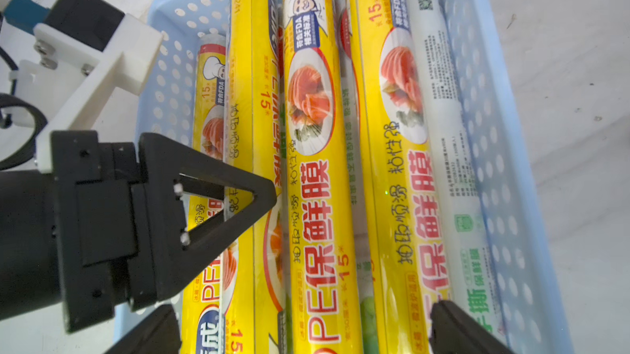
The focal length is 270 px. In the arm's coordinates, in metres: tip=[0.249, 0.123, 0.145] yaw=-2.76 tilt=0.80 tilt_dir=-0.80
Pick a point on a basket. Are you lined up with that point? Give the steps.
Basket: at (189, 10)
Going straight down, the gripper lands at: (341, 291)
Error right in the picture ~ -0.139 m
Error up in the picture ~ 0.222 m
Picture right, in the arm's axes = (cos(yaw), sin(yaw)) = (cos(-2.76), sin(-2.76)) = (-0.928, -0.372)
Picture up, in the arm's axes = (-sin(yaw), cos(yaw)) = (0.372, -0.928)
Move = error right * picture right + error up * picture up = -0.139 * (-0.928, -0.372) + 0.222 * (0.372, -0.928) = (0.212, -0.154) m
Target = tip + move = (0.249, 0.123) + (0.212, -0.154) = (0.461, -0.031) m
Distance to move = sqrt(0.212**2 + (-0.154)**2) = 0.262 m
Lined up (within 0.02 m)? 0.262 >= 0.02, so no
